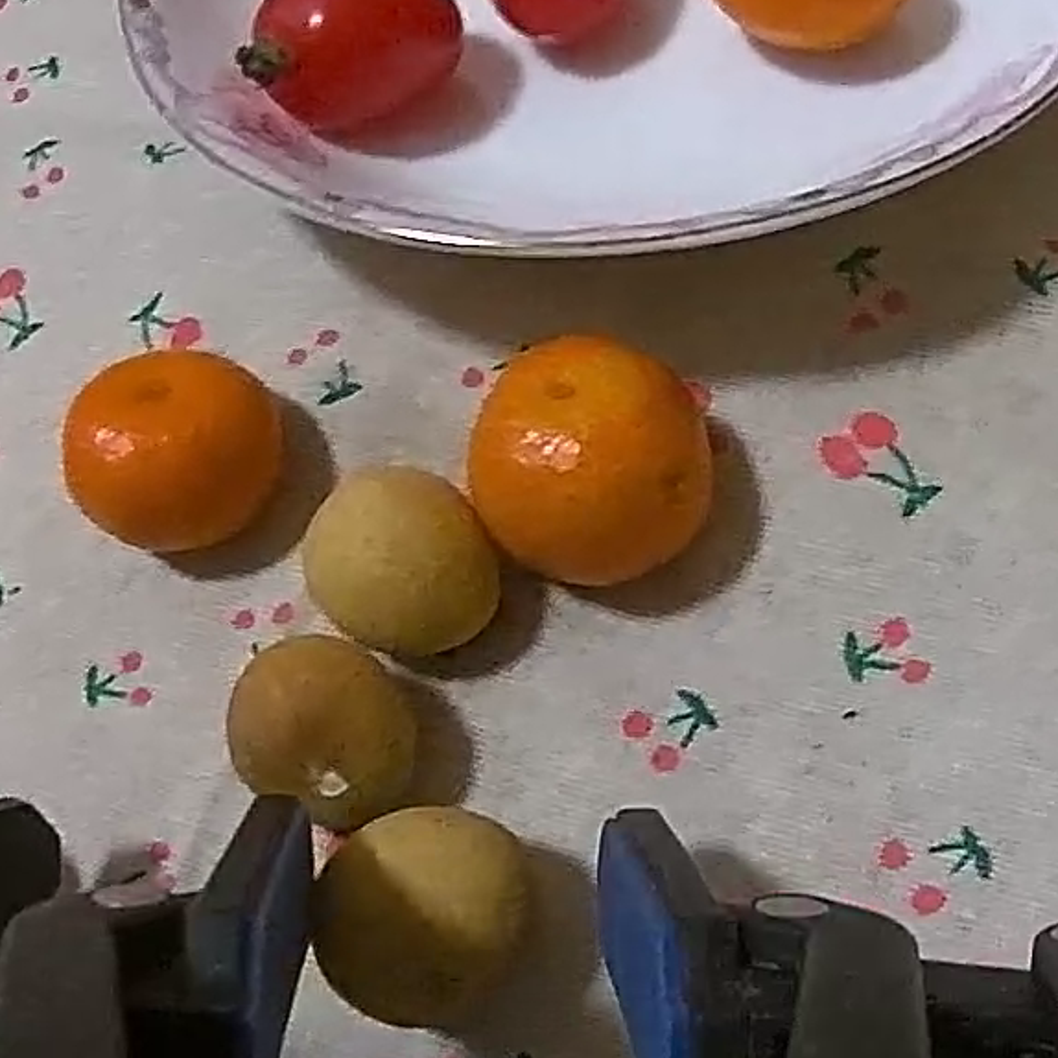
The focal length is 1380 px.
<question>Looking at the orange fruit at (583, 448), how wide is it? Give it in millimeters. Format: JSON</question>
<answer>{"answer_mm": 34}</answer>
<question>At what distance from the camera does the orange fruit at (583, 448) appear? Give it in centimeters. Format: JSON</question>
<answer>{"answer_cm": 17.8}</answer>
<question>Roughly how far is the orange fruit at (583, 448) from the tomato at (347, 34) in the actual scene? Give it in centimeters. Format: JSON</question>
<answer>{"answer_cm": 8.4}</answer>
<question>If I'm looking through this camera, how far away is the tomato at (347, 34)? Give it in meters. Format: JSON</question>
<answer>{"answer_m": 0.212}</answer>
